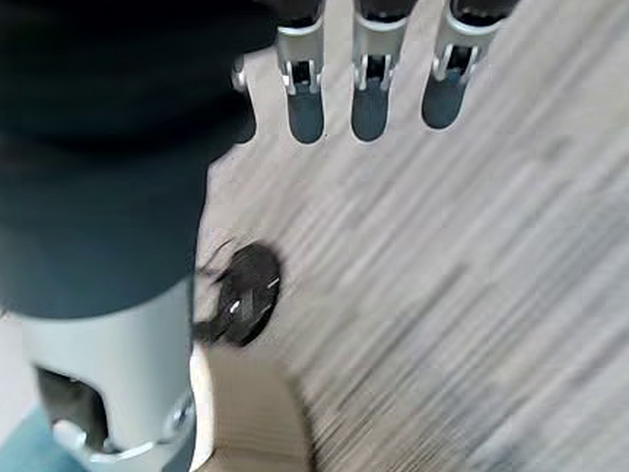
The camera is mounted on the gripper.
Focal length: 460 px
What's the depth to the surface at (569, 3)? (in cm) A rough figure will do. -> About 90cm from the camera.
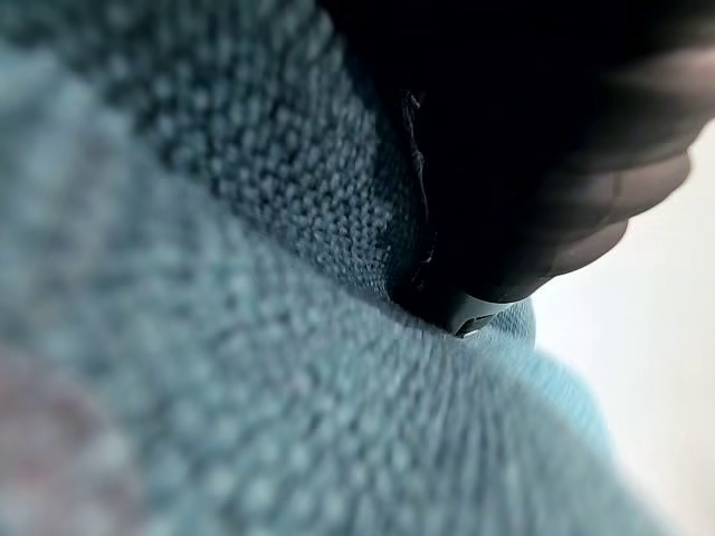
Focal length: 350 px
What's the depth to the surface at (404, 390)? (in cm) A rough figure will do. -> About 7cm from the camera.
